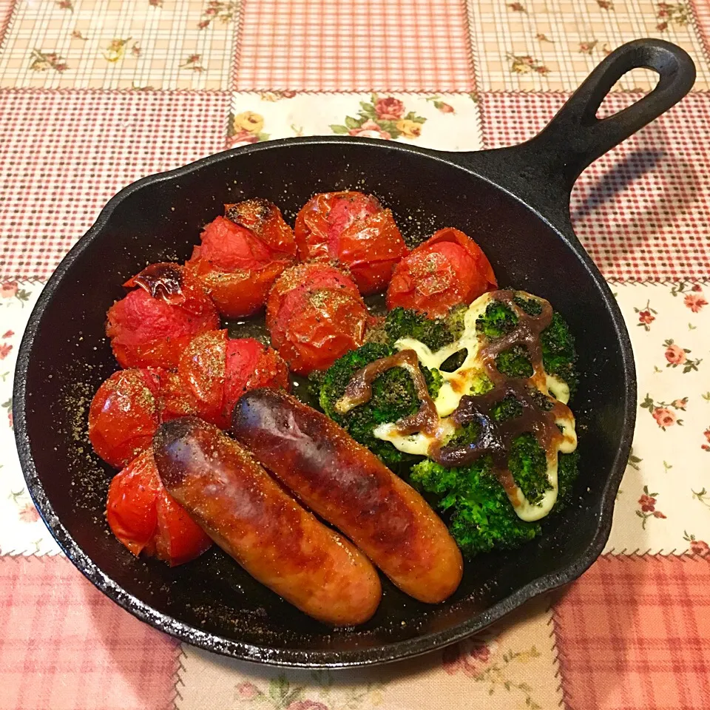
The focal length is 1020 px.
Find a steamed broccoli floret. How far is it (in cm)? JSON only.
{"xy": [487, 501], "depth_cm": 27.4}
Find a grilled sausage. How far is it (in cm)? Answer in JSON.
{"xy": [352, 491], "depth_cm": 25.9}
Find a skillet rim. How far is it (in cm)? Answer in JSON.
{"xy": [323, 655], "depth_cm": 24.7}
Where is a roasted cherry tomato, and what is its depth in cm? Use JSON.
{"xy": [242, 256], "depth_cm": 30.9}
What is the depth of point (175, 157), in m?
0.37
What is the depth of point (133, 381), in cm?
29.2
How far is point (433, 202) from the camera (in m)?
0.32
